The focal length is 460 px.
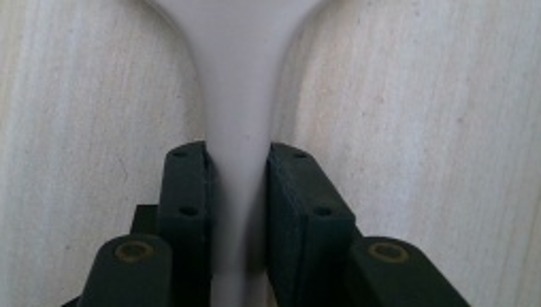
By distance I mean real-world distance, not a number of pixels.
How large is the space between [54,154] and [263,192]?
5.6 centimetres

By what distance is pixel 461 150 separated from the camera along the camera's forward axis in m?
0.117

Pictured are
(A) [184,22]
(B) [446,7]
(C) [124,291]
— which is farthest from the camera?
(B) [446,7]

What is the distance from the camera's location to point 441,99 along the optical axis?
117 millimetres

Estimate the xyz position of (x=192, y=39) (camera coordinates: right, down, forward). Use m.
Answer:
(-0.016, -0.023, 0.096)

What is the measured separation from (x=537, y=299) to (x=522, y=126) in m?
0.041

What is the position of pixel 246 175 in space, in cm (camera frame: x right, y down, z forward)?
(-0.5, 0.5, 9.5)

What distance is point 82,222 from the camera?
112 mm

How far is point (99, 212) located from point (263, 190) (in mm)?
45

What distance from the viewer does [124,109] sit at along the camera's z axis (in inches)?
4.47

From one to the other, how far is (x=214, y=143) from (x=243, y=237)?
0.020 m

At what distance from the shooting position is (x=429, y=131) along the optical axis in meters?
0.117

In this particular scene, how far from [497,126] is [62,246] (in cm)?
11.0

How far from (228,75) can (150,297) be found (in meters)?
0.050

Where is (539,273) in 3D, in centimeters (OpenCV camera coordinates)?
(6.2, 2.9, 11.6)

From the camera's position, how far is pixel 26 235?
0.111 meters

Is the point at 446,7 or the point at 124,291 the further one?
the point at 446,7

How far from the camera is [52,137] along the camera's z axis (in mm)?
112

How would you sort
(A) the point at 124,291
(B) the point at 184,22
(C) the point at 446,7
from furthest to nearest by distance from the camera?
(C) the point at 446,7
(B) the point at 184,22
(A) the point at 124,291

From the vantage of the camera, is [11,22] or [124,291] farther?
[11,22]

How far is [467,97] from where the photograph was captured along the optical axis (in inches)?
4.62

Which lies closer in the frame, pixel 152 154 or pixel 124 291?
pixel 124 291

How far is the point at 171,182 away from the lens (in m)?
0.084
